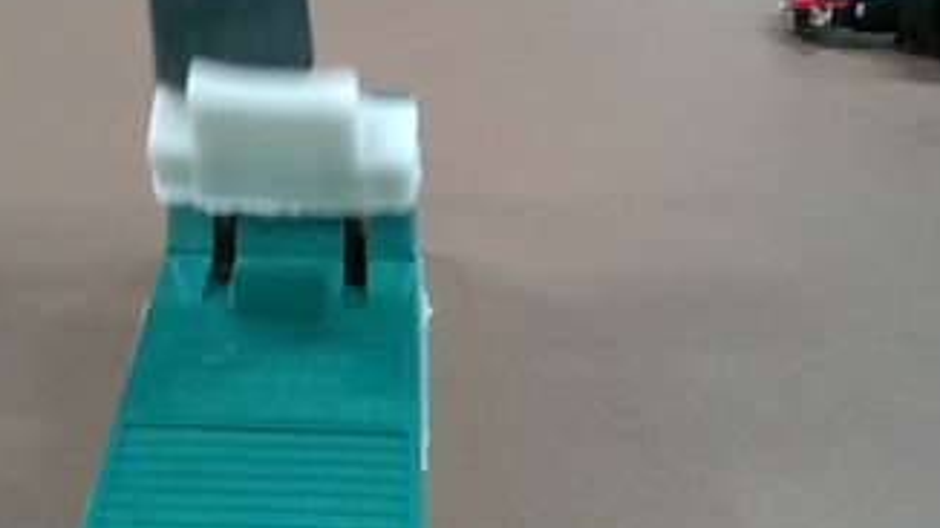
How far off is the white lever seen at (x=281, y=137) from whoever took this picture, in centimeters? 16.8 centimeters
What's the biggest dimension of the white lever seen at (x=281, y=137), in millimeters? 42 millimeters
